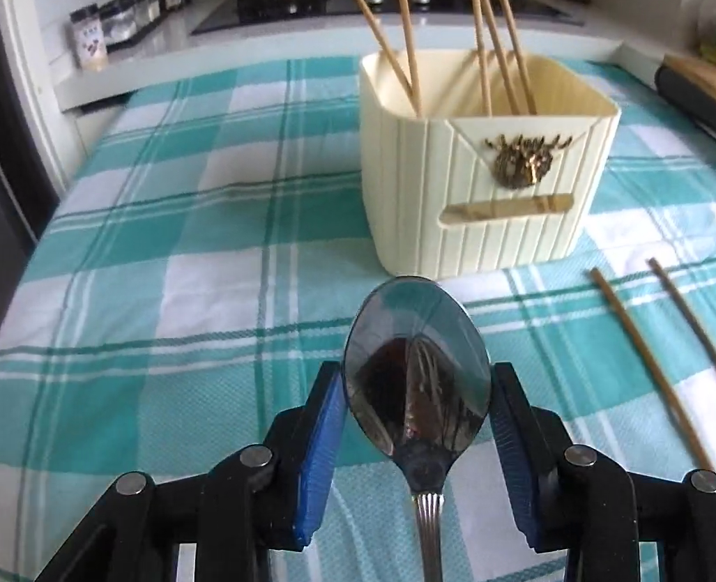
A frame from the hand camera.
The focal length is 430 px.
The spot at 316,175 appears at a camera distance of 39.8 cm.
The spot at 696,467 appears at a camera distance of 18.6 cm.
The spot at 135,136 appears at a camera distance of 48.9 cm.
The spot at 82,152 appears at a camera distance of 65.3 cm.
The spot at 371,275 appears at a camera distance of 30.7 cm.
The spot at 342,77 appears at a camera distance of 56.2 cm.
